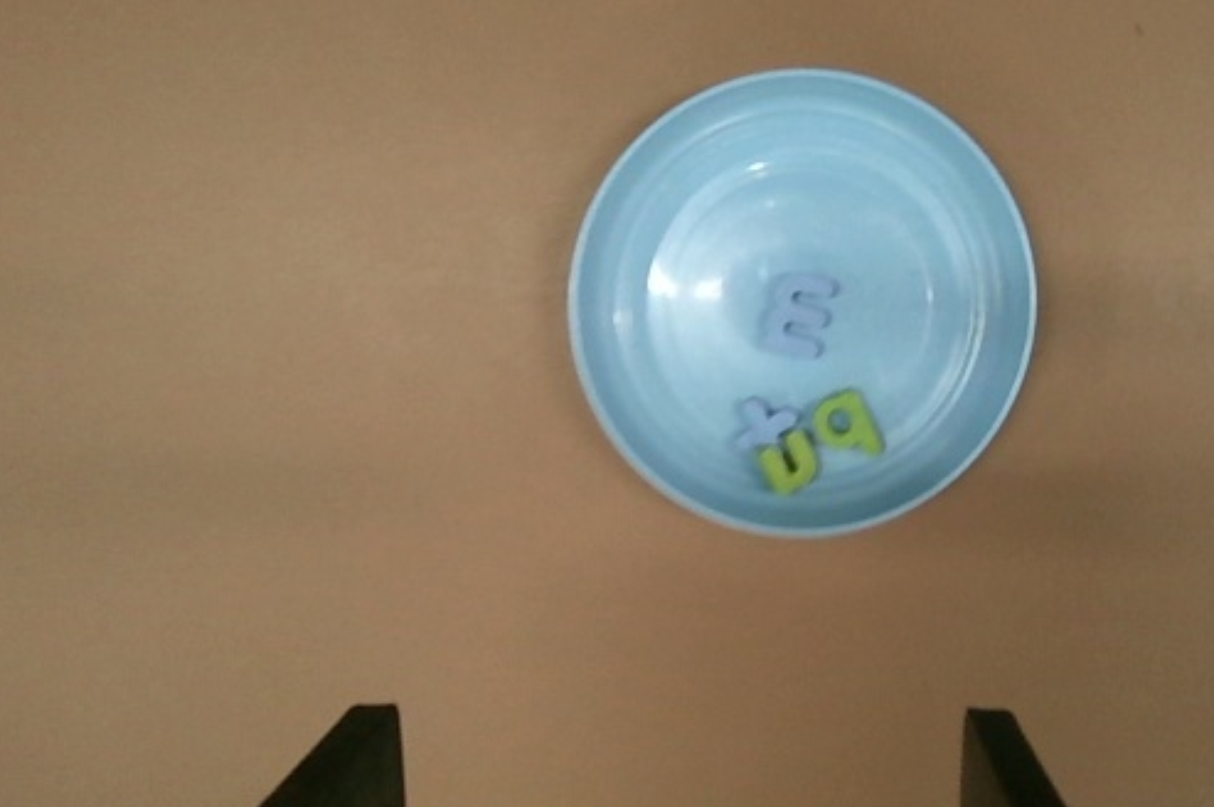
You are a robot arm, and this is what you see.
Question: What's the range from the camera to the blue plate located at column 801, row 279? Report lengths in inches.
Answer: 17 in

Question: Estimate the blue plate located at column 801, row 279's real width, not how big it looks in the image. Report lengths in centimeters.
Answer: 20 cm

